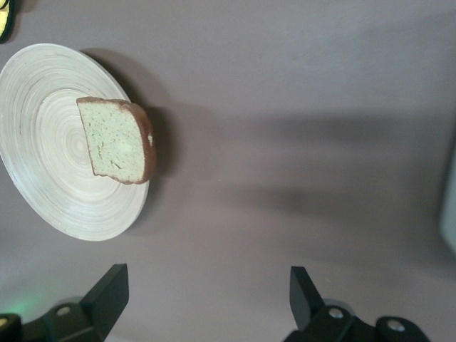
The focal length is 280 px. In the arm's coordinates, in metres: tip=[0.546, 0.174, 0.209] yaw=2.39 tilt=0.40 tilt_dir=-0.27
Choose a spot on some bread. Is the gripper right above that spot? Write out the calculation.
Bread: at (117, 126)
Going straight down, the gripper lands at: (277, 173)
Error right in the picture ≈ -0.194 m
Error up in the picture ≈ 0.060 m
Picture right, in the arm's axes = (cos(yaw), sin(yaw)) = (cos(2.39), sin(2.39)) = (-0.731, 0.683)
Picture up, in the arm's axes = (-sin(yaw), cos(yaw)) = (-0.683, -0.731)
Move = error right × picture right + error up × picture up = -0.194 × (-0.731, 0.683) + 0.060 × (-0.683, -0.731) = (0.101, -0.176) m
Target = tip + move = (0.546, 0.174) + (0.101, -0.176) = (0.647, -0.002) m
Distance to move = √(0.101² + (-0.176)²) = 0.203 m
Lined up (within 0.02 m)? 0.203 ≥ 0.02, so no
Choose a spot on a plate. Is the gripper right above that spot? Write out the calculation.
Plate: at (43, 78)
Going straight down, the gripper lands at: (277, 173)
Error right in the picture ≈ -0.348 m
Error up in the picture ≈ 0.121 m
Picture right, in the arm's axes = (cos(yaw), sin(yaw)) = (cos(2.39), sin(2.39)) = (-0.731, 0.683)
Picture up, in the arm's axes = (-sin(yaw), cos(yaw)) = (-0.683, -0.731)
Move = error right × picture right + error up × picture up = -0.348 × (-0.731, 0.683) + 0.121 × (-0.683, -0.731) = (0.172, -0.326) m
Target = tip + move = (0.546, 0.174) + (0.172, -0.326) = (0.718, -0.152) m
Distance to move = √(0.172² + (-0.326)²) = 0.369 m
Lined up (within 0.02 m)? 0.369 ≥ 0.02, so no
